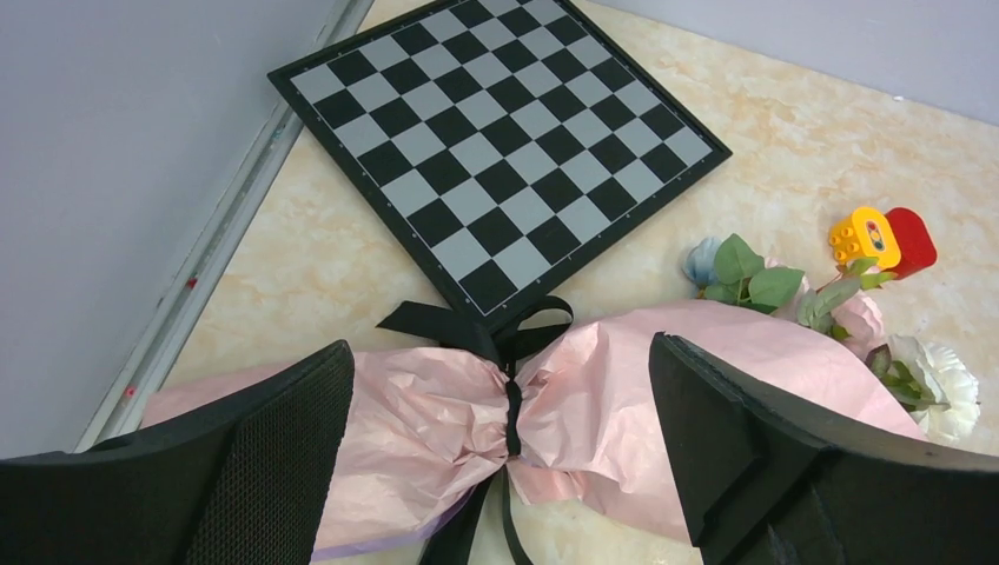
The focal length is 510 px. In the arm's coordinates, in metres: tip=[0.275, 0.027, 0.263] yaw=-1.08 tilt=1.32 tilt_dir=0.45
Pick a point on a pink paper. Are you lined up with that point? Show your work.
Pink paper: pixel (424, 441)
Going straight down, the gripper lands at: (467, 442)
Error right in the picture ≈ -0.026 m
Error up in the picture ≈ -0.001 m
Picture right, in the arm's axes = (cos(yaw), sin(yaw)) = (cos(-1.08), sin(-1.08)) = (0.471, -0.882)
Picture up, in the arm's axes = (-sin(yaw), cos(yaw)) = (0.882, 0.471)
Move = error right × picture right + error up × picture up = -0.026 × (0.471, -0.882) + (-0.001) × (0.882, 0.471) = (-0.013, 0.022) m
Target = tip + move = (0.275, 0.027) + (-0.013, 0.022) = (0.262, 0.049) m
Length of the move = √((-0.013)² + 0.022²) = 0.026 m
Lined up (within 0.02 m)? 0.026 ≥ 0.02, so no
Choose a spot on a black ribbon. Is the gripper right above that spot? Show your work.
Black ribbon: pixel (424, 320)
Going straight down, the gripper lands at: (467, 442)
Error right in the picture ≈ -0.033 m
Error up in the picture ≈ 0.093 m
Picture right, in the arm's axes = (cos(yaw), sin(yaw)) = (cos(-1.08), sin(-1.08)) = (0.471, -0.882)
Picture up, in the arm's axes = (-sin(yaw), cos(yaw)) = (0.882, 0.471)
Move = error right × picture right + error up × picture up = -0.033 × (0.471, -0.882) + 0.093 × (0.882, 0.471) = (0.066, 0.073) m
Target = tip + move = (0.275, 0.027) + (0.066, 0.073) = (0.341, 0.100) m
Length of the move = √(0.066² + 0.073²) = 0.098 m
Lined up (within 0.02 m)? 0.098 ≥ 0.02, so no
